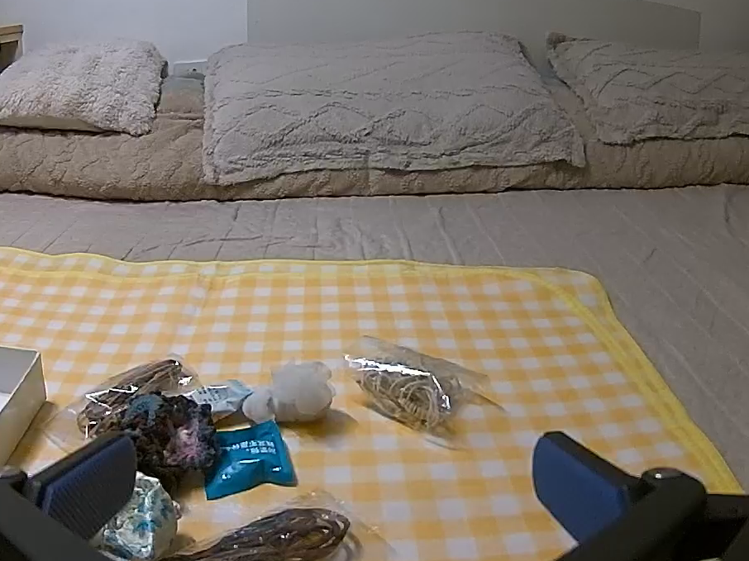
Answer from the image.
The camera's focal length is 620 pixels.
To bring the yellow checked cloth located at (460, 521) to the small blue packet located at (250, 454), is the motion to the right or to the left in the image?
=> left
Is the small blue packet too wide to fit between gripper fingers opened all the way to 2.9 cm?
=> yes
